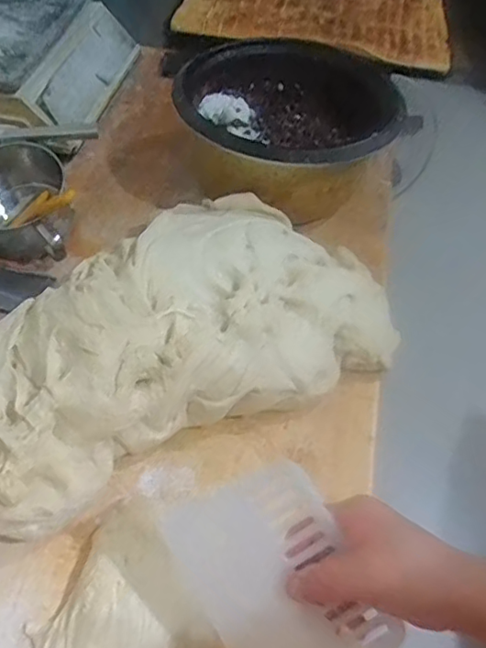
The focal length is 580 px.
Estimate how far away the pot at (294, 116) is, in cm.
78.4
